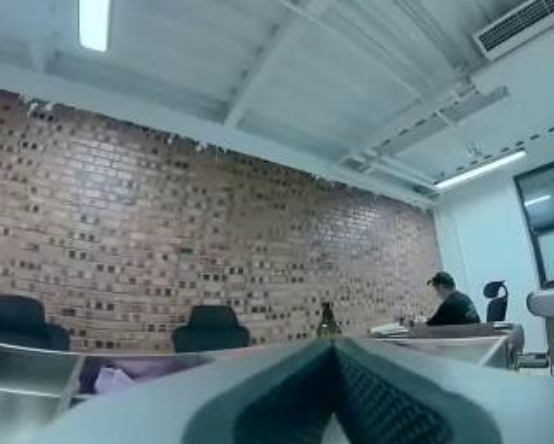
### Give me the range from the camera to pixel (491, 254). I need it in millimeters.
3280 millimeters

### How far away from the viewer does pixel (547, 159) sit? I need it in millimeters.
2599 millimeters

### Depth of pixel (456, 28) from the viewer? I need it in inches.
55.6 inches

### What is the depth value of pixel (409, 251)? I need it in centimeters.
354.6 centimeters

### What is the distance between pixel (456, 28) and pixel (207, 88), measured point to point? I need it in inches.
89.8 inches

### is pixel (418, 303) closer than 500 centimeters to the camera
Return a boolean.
true

